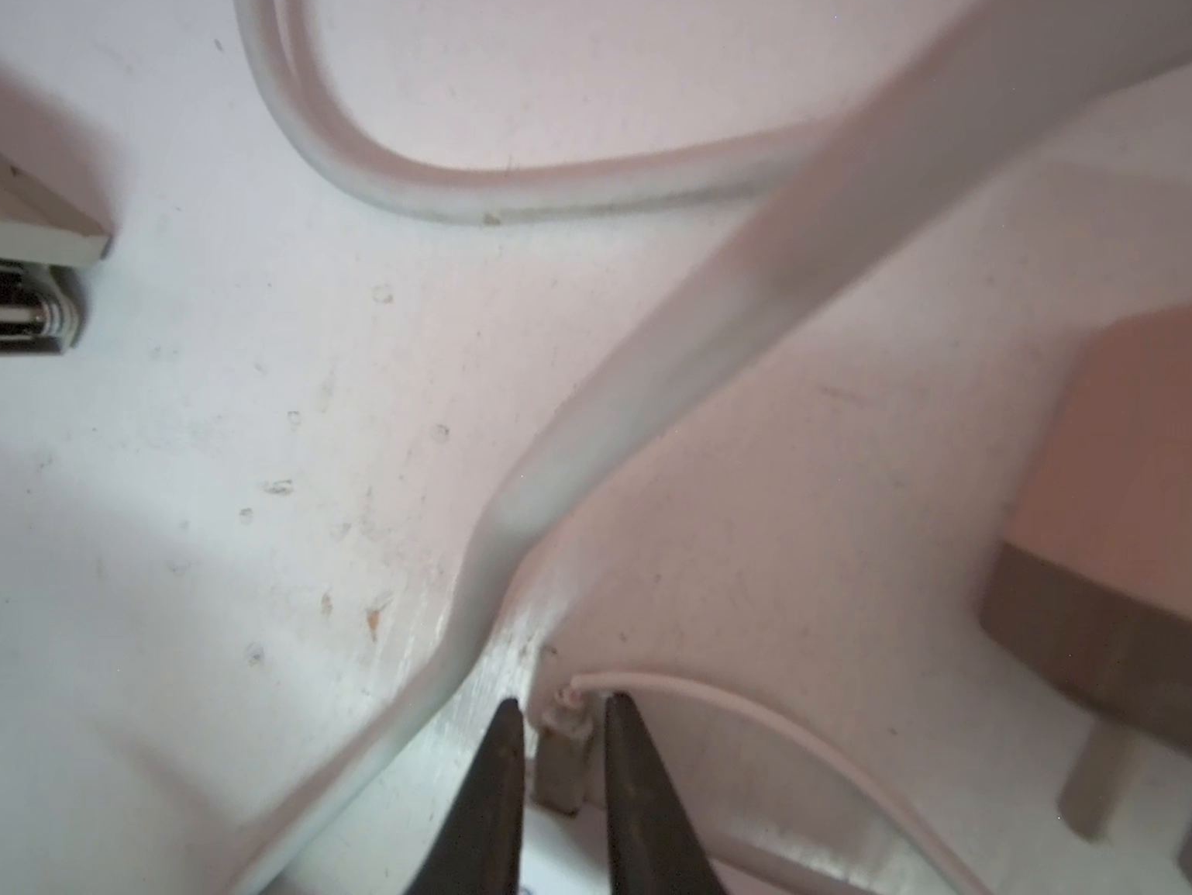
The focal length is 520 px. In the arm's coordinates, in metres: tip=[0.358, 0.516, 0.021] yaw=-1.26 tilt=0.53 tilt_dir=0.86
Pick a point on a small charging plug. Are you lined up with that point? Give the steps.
Small charging plug: at (563, 757)
Spot straight below the gripper: (576, 717)
Offset right in the image ≈ -0.002 m
Offset up in the image ≈ -0.008 m
Image right, in the arm's axes = (cos(yaw), sin(yaw)) = (cos(-1.26), sin(-1.26)) = (0.306, -0.952)
Image up, in the arm's axes = (-sin(yaw), cos(yaw)) = (0.952, 0.306)
Move = offset right × image right + offset up × image up = -0.002 × (0.306, -0.952) + (-0.008) × (0.952, 0.306) = (-0.008, -0.001) m
Target = tip + move = (0.358, 0.516) + (-0.008, -0.001) = (0.350, 0.515) m
Distance to move = √((-0.008)² + (-0.001)²) = 0.008 m
Lined up (within 0.02 m)? 0.008 < 0.02, so yes
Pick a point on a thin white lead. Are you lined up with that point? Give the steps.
Thin white lead: at (744, 700)
Spot straight below the gripper: (576, 717)
Offset right in the image ≈ 0.030 m
Offset up in the image ≈ 0.006 m
Image right, in the arm's axes = (cos(yaw), sin(yaw)) = (cos(-1.26), sin(-1.26)) = (0.306, -0.952)
Image up, in the arm's axes = (-sin(yaw), cos(yaw)) = (0.952, 0.306)
Move = offset right × image right + offset up × image up = 0.030 × (0.306, -0.952) + 0.006 × (0.952, 0.306) = (0.015, -0.027) m
Target = tip + move = (0.358, 0.516) + (0.015, -0.027) = (0.373, 0.489) m
Distance to move = √(0.015² + (-0.027)²) = 0.031 m
Lined up (within 0.02 m)? 0.031 ≥ 0.02, so no
